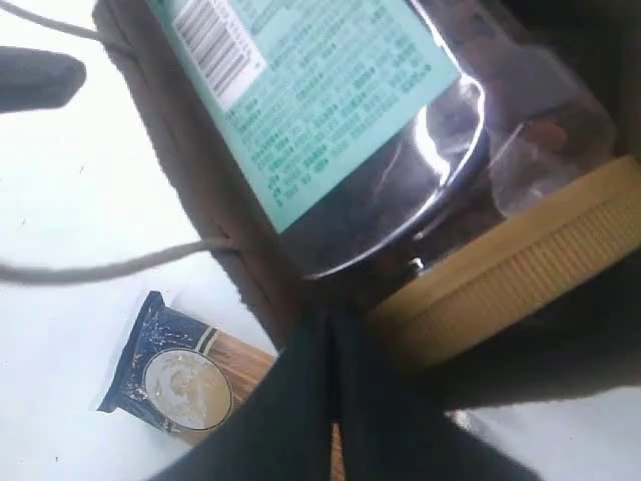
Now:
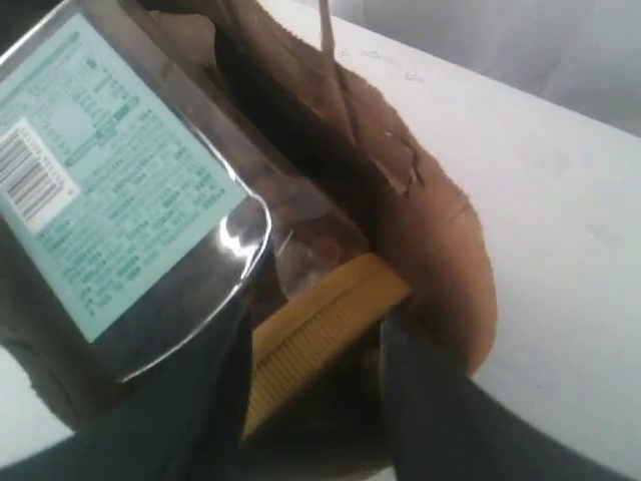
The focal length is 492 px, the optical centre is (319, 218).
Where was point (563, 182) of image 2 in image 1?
out of view
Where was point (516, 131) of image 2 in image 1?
out of view
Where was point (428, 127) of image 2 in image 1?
out of view
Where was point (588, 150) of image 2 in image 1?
out of view
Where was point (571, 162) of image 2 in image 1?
out of view
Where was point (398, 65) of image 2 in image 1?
out of view
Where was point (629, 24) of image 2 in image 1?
out of view
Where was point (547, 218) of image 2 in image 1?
out of view
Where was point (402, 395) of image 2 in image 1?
on the gripper
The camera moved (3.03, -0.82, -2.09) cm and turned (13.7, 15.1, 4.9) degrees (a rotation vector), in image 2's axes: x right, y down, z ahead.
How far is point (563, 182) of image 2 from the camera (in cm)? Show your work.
Same point in image 1: out of view, so can't triangulate
Estimated depth: about 45.0 cm
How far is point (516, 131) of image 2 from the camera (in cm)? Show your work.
Same point in image 1: out of view, so can't triangulate
Estimated depth: about 47.5 cm
